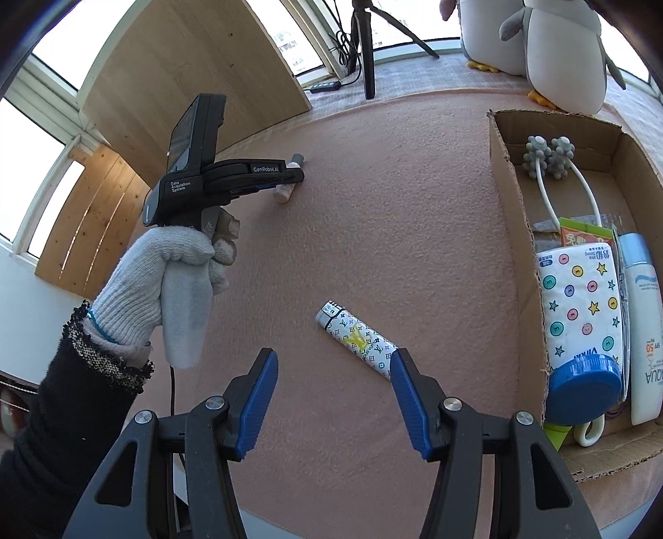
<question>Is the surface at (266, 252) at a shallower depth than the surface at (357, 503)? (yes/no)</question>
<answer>No.</answer>
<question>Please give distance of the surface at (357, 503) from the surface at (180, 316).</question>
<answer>205 mm.</answer>
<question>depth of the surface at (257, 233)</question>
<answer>299 mm.</answer>
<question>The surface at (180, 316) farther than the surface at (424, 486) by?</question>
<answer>40 mm.</answer>
